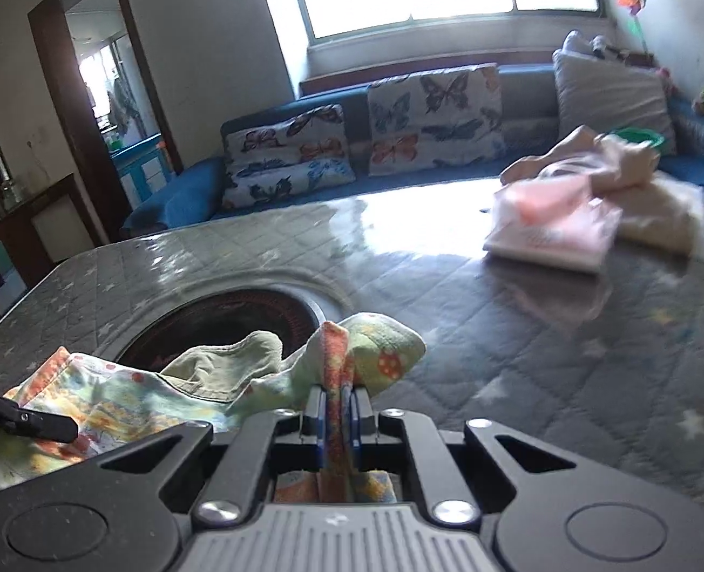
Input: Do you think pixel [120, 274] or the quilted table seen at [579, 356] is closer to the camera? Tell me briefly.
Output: The quilted table seen at [579, 356] is closer to the camera.
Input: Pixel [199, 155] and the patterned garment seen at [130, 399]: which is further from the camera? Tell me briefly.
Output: Probably pixel [199, 155].
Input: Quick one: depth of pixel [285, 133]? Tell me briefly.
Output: Estimated at 1759 mm.
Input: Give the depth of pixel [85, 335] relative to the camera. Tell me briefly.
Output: Somewhere near 433 mm.
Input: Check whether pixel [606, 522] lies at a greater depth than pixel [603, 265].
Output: nope
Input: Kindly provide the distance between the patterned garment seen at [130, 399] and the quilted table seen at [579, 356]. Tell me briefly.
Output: Roughly 308 mm.
